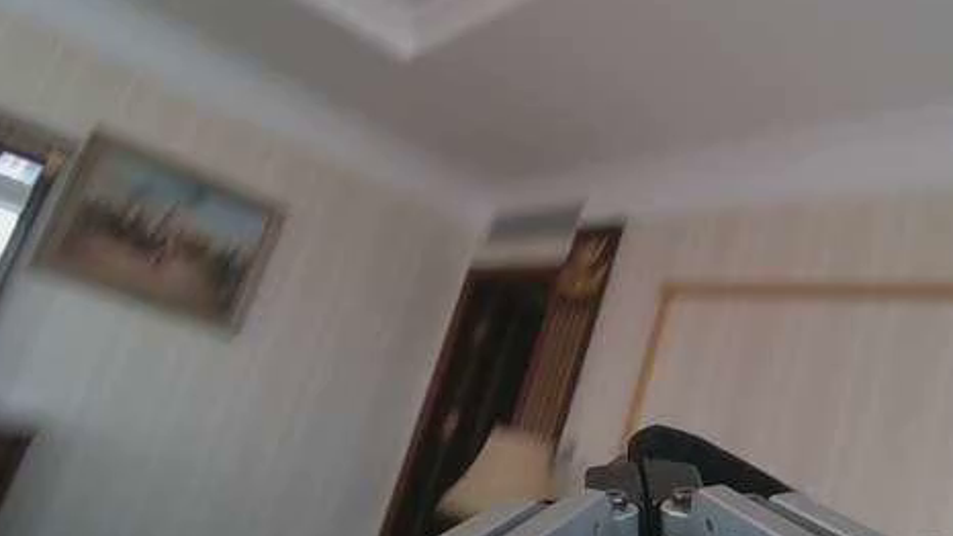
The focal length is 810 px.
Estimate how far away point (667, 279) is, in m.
2.954
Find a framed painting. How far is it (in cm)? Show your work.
Pixel: (158, 228)
Endpoints: (134, 297), (184, 165)
Size in the image = √((184 - 134)² + (297 - 165)²) = 141 px
True size ≈ 57.6 cm
Depth = focal length × true size / size in the image = 810 × 57.6 / 141 = 330.9 cm
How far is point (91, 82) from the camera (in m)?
3.127
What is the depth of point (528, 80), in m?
2.854
